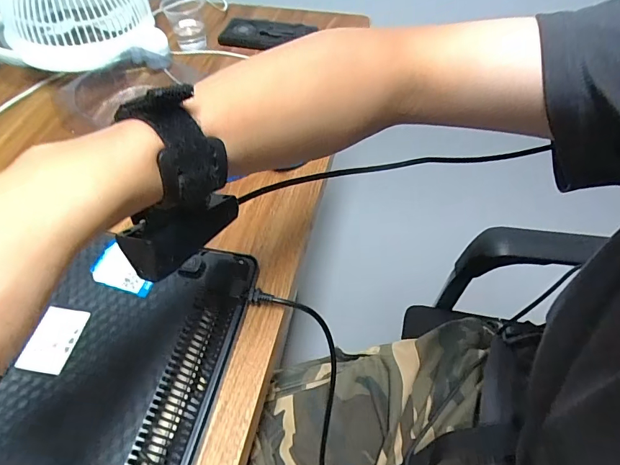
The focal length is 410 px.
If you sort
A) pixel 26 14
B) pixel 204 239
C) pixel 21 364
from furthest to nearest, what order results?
pixel 26 14 > pixel 21 364 > pixel 204 239

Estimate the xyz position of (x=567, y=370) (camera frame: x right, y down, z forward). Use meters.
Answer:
(0.209, 0.112, 0.330)

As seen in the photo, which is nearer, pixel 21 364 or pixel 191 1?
pixel 21 364

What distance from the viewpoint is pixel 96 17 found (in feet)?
2.131

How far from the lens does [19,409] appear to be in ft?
1.063

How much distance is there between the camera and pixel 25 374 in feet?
1.127

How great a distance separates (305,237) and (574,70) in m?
0.308

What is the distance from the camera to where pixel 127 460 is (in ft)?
0.988

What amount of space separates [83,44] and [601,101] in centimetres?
69.9

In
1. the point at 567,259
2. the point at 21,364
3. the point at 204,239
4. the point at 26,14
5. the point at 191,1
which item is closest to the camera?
the point at 204,239

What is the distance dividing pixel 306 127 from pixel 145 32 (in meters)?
0.602

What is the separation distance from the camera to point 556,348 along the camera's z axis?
363 millimetres

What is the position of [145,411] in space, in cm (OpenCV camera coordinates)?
(-12.8, 14.0, 32.0)

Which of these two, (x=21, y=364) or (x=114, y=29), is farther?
(x=114, y=29)

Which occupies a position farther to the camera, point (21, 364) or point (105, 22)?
point (105, 22)

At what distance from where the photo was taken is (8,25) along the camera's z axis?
65.0 centimetres

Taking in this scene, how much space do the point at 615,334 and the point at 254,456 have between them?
370mm

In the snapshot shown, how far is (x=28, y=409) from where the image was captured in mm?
324

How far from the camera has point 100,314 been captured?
37.3cm

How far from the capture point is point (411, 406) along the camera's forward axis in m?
0.500

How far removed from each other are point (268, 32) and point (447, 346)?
624 mm

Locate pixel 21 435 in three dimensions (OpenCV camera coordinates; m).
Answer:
(-0.218, 0.155, 0.313)

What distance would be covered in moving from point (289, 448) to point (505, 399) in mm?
259
